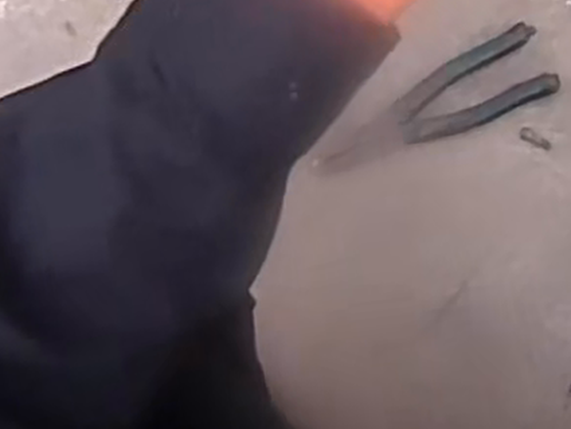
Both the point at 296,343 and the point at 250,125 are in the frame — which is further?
the point at 296,343

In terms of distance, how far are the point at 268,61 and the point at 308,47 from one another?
1.3 cm

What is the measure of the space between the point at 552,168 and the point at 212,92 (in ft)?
1.495

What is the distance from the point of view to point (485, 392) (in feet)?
2.393

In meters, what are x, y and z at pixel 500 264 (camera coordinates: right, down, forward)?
(0.167, 0.038, 0.722)

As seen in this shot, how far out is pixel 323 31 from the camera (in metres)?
0.291

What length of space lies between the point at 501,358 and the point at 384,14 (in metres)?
0.489

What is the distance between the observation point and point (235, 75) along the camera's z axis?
29.3 cm

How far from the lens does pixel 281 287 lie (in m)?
0.758

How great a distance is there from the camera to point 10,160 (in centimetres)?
33.1

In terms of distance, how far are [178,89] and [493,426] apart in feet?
1.681

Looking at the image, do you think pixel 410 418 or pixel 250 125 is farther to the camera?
pixel 410 418

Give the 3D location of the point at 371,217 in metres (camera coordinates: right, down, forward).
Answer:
(0.069, 0.002, 0.744)

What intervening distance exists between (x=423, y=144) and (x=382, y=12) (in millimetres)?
441

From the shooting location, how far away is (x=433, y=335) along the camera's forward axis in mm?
742

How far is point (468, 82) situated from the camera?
70.3 centimetres

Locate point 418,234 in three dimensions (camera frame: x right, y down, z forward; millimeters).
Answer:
(105, 16, 739)

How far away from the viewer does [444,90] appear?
27.91 inches

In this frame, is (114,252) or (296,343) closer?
(114,252)

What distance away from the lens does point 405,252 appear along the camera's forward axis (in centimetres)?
74.4

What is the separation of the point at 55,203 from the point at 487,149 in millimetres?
460
